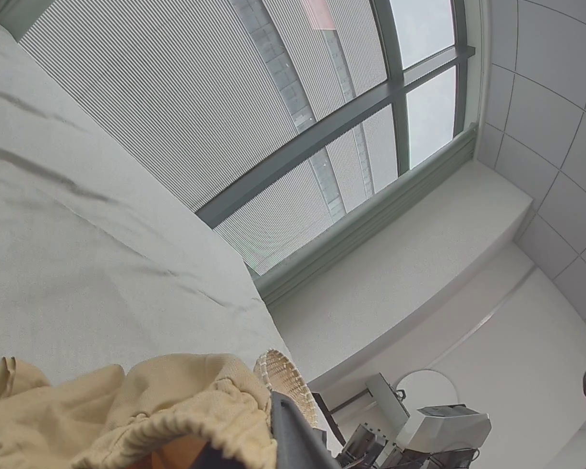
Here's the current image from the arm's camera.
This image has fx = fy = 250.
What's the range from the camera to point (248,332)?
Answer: Around 0.88 m.
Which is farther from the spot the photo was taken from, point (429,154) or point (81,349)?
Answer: Point (429,154) is further away.
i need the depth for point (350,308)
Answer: 2.03 m from the camera.
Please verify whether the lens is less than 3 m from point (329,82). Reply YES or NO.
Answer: YES
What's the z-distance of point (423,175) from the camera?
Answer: It's about 2.15 m away.
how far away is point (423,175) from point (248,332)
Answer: ~2.07 m
